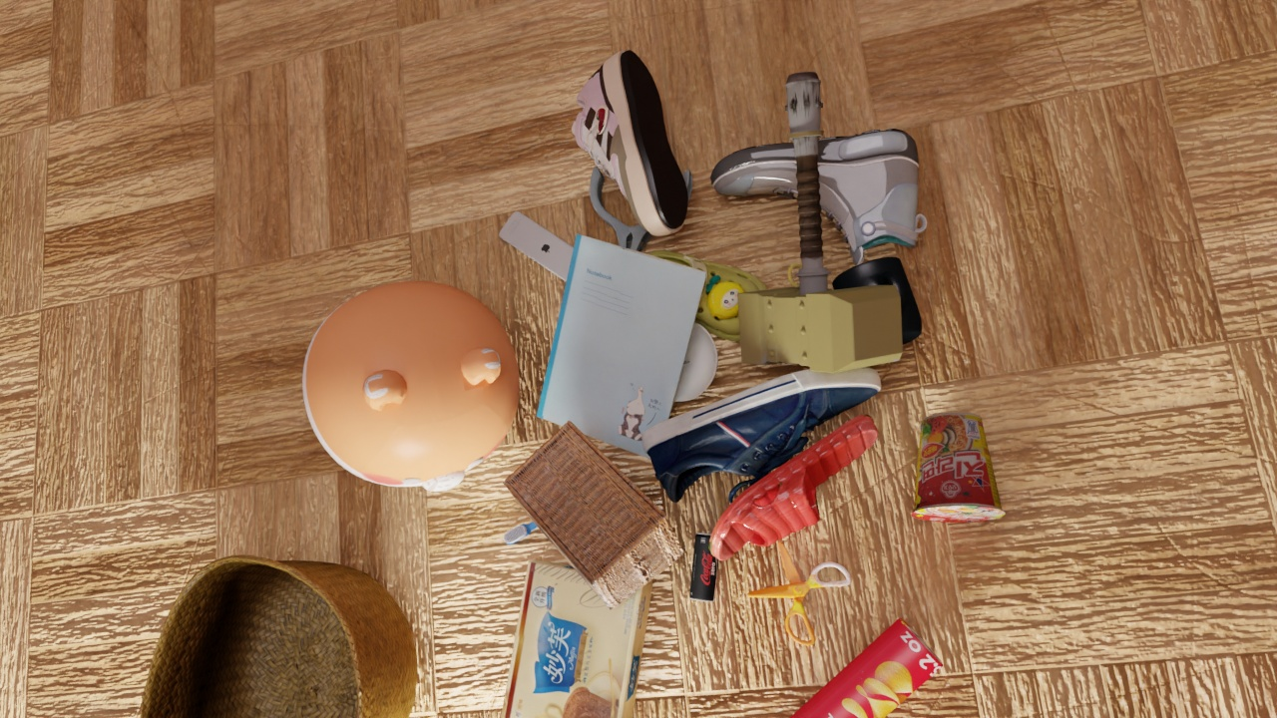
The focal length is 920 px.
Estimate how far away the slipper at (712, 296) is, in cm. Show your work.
Edges: (651, 251), (738, 340)
Real span parallel to the image plane ≈ 15.8 cm
Span in pixels = √((738 - 651)² + (340 - 251)²) = 124 px
Depth = focal length · real span / span in pixels = 920 · 15.8 / 124 = 117.2 cm
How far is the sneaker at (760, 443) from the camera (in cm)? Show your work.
Edges: (654, 472), (880, 386)
Real span parallel to the image plane ≈ 28.6 cm
Span in pixels = √((880 - 654)² + (472 - 386)²) = 242 px
Depth = focal length · real span / span in pixels = 920 · 28.6 / 242 = 108.7 cm
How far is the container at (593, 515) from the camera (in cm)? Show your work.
Edges: (537, 449), (652, 578)
Real span parallel to the image plane ≈ 20.7 cm
Span in pixels = √((652 - 537)² + (578 - 449)²) = 173 px
Depth = focal length · real span / span in pixels = 920 · 20.7 / 173 = 110.1 cm
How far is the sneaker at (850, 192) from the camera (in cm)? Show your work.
Edges: (711, 183), (918, 156)
Real span parallel to the image plane ≈ 26.2 cm
Span in pixels = √((918 - 711)² + (183 - 156)²) = 209 px
Depth = focal length · real span / span in pixels = 920 · 26.2 / 209 = 115.3 cm
